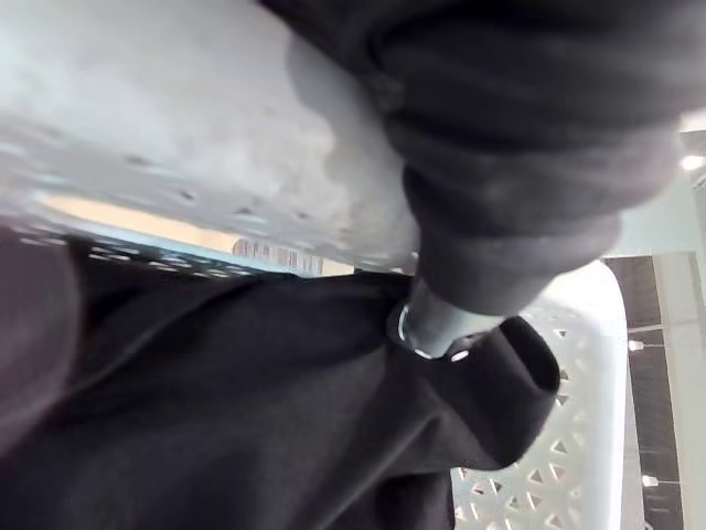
Depth to the black garment seen at [244, 409], please.
(1) 34.6 centimeters
(2) 13.7 centimeters
(3) 21.8 centimeters
(4) 8.6 centimeters
4
What is the distance between the camera and pixel [305, 352]?
(1) 46.9 centimeters
(2) 15.9 centimeters
(3) 9.3 centimeters
(4) 27.3 centimeters
3
Compute the depth of pixel [431, 266] in camera coordinates.
(1) 6.3 centimeters
(2) 12.9 centimeters
(3) 26.5 centimeters
(4) 3.1 centimeters
1
What's nearer the camera in this picture, pixel [97, 501] or pixel [571, 24]?
(1) pixel [571, 24]
(2) pixel [97, 501]
1
